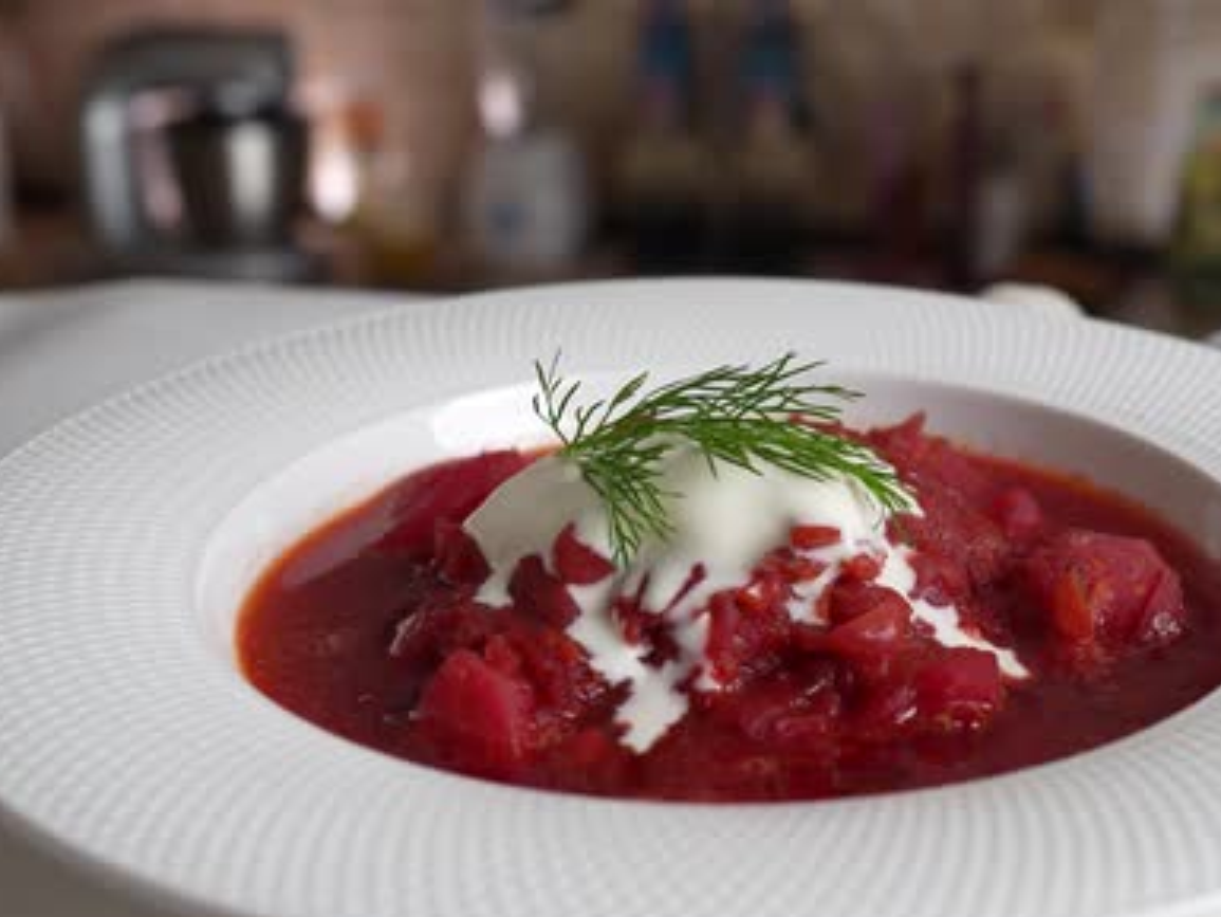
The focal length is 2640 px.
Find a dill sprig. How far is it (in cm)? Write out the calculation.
Pixel: (715, 429)
Opposite edges: (559, 439), (870, 448)
Span in pixels = √((870 − 559)² + (448 − 439)²) = 311 px
Physical span ≈ 5.6 cm
Distance from the camera = focal length × physical span ÷ span in pixels = 2640 × 5.6 ÷ 311 = 47.5 cm
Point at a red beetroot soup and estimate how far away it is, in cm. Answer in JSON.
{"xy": [772, 667], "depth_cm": 45.6}
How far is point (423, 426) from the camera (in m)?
0.532
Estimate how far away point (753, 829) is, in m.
0.384
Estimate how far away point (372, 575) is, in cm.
50.4
